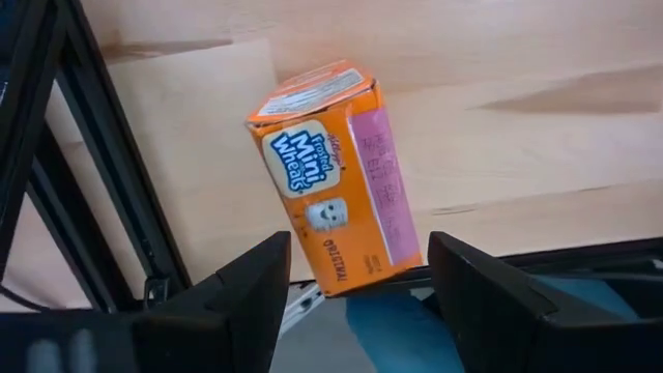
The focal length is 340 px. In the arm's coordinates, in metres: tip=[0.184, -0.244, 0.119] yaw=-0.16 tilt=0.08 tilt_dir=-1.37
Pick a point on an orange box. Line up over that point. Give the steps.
Orange box: at (318, 124)
Where the gripper would land: (362, 236)
Error right in the picture ~ -0.014 m
Error up in the picture ~ 0.038 m
Picture right, in the arm's axes = (cos(yaw), sin(yaw)) = (cos(-0.16), sin(-0.16)) = (0.987, -0.159)
Picture up, in the arm's axes = (-sin(yaw), cos(yaw)) = (0.159, 0.987)
Move = error right * picture right + error up * picture up = -0.014 * (0.987, -0.159) + 0.038 * (0.159, 0.987) = (-0.008, 0.040) m
New position = tip + move = (0.184, -0.244) + (-0.008, 0.040) = (0.176, -0.204) m
Distance to move = sqrt((-0.008)**2 + 0.040**2) = 0.041 m
Lined up to begin with (within 0.02 m)? 0.041 >= 0.02, so no
